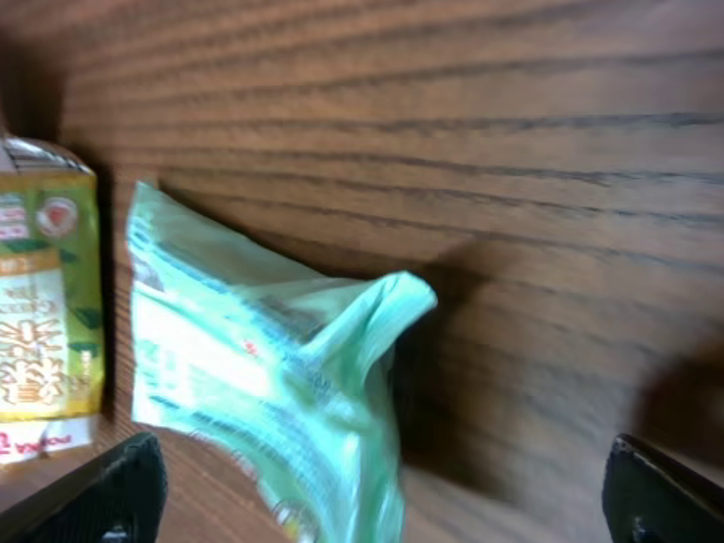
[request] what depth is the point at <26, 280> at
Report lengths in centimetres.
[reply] 19 cm
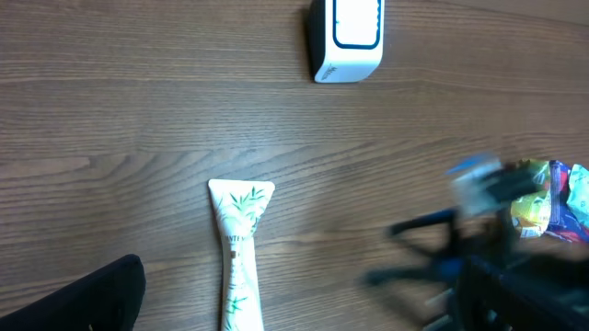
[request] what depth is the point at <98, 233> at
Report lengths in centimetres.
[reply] 32 cm
